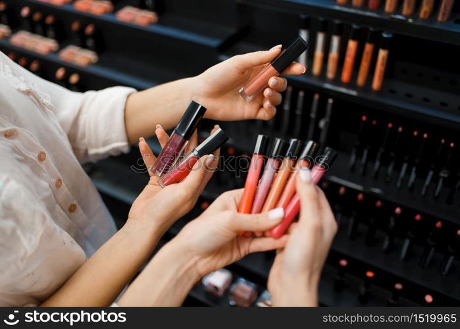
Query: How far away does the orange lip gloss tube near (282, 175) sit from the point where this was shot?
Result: approx. 666 mm
